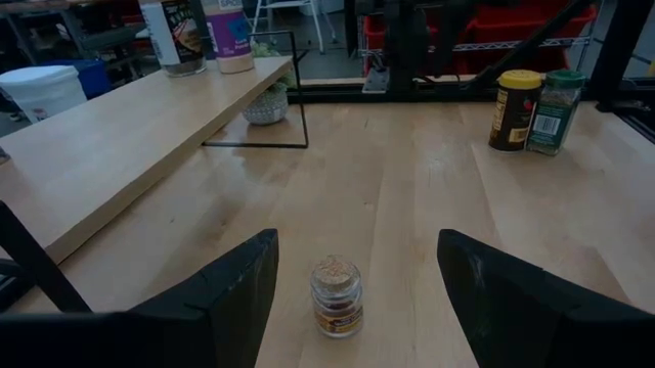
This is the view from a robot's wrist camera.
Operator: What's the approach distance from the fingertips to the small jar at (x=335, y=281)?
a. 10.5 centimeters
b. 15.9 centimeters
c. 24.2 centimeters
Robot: a
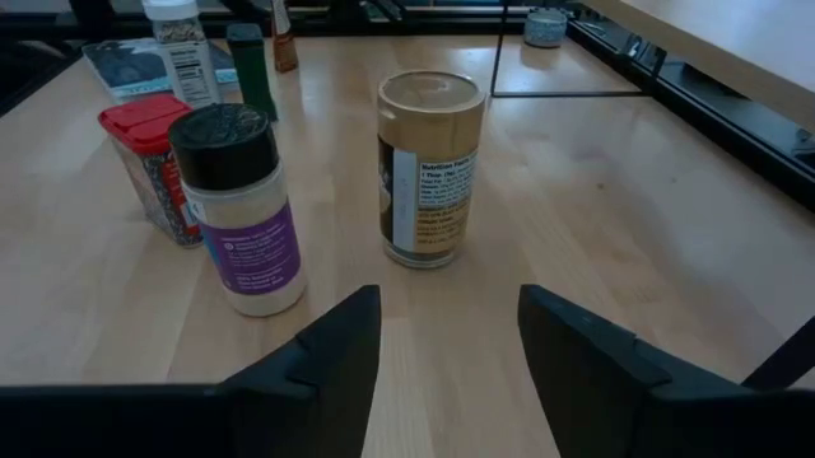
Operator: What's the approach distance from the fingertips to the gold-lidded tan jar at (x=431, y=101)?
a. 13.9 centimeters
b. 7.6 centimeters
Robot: a
